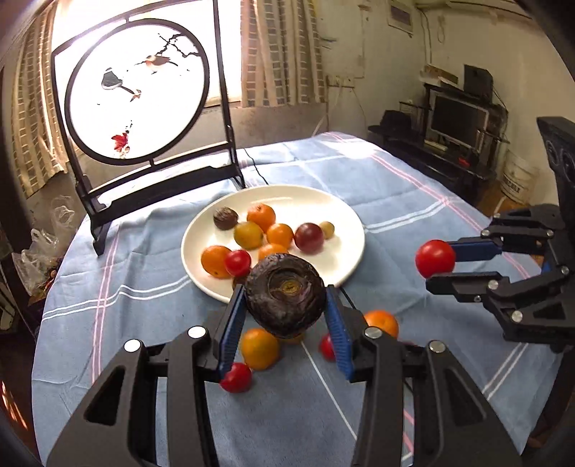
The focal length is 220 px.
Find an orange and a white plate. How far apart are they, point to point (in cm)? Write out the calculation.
Orange: pixel (212, 258), depth: about 25.2 cm
White plate: pixel (296, 205), depth: about 38.7 cm
Gap across the image: about 13.4 cm
Depth gap = 38.7 - 25.2 = 13.5 cm
Total distance = sqrt(gap across the image^2 + depth gap^2) = sqrt(13.4^2 + 13.5^2) = 19.0 cm
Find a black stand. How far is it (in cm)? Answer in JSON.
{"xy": [100, 214], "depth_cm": 36.1}
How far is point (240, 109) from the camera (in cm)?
97.6
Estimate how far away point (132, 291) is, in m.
0.255
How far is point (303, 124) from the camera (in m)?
1.127
